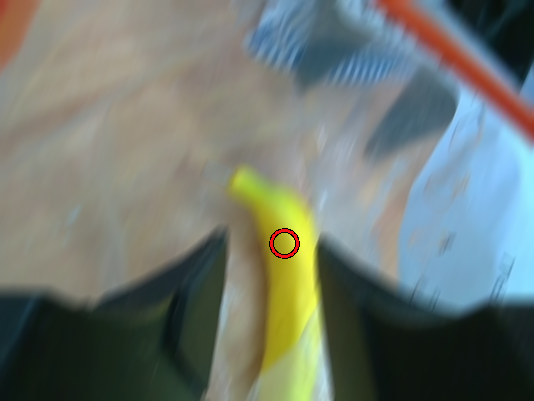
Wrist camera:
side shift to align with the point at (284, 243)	0.008 m to the right.
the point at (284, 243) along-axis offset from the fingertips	0.031 m.
